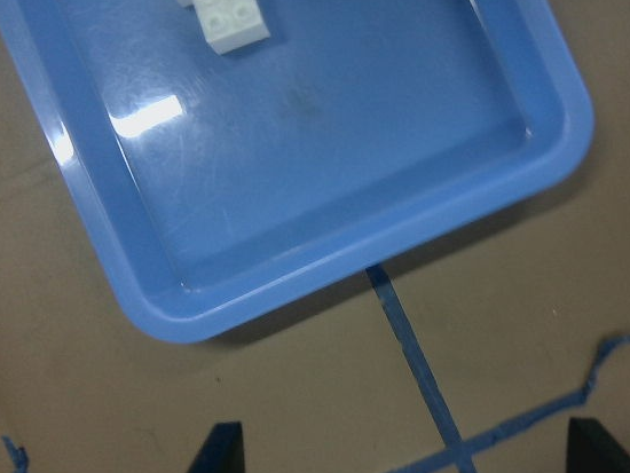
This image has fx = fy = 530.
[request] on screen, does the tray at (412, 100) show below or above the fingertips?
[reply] above
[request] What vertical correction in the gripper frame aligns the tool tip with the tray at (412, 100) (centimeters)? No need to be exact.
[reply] up 13cm
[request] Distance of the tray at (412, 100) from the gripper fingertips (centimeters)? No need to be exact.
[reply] 20cm
